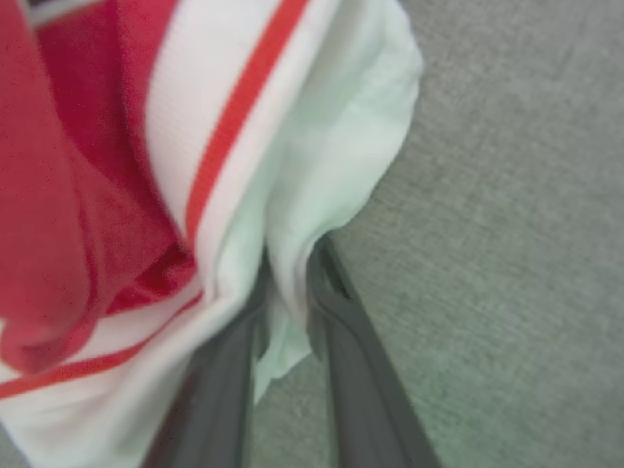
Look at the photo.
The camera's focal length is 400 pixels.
**Question:** Please tell me the depth of the spot at pixel (558, 86) as seen from the camera. (Unit: centimetres) Roughly is fine.
**Answer:** The range from the camera to the spot at pixel (558, 86) is 10 centimetres.

**Question:** Please tell me the depth of the spot at pixel (420, 77) as seen from the camera. (Unit: centimetres) Roughly is fine.
**Answer:** The range from the camera to the spot at pixel (420, 77) is 10 centimetres.

**Question:** Please tell me the depth of the spot at pixel (344, 310) as seen from the camera. (Unit: centimetres) Roughly is fine.
**Answer:** The range from the camera to the spot at pixel (344, 310) is 8 centimetres.

**Question:** Please tell me the depth of the spot at pixel (602, 422) as seen from the camera. (Unit: centimetres) Roughly is fine.
**Answer:** The range from the camera to the spot at pixel (602, 422) is 10 centimetres.

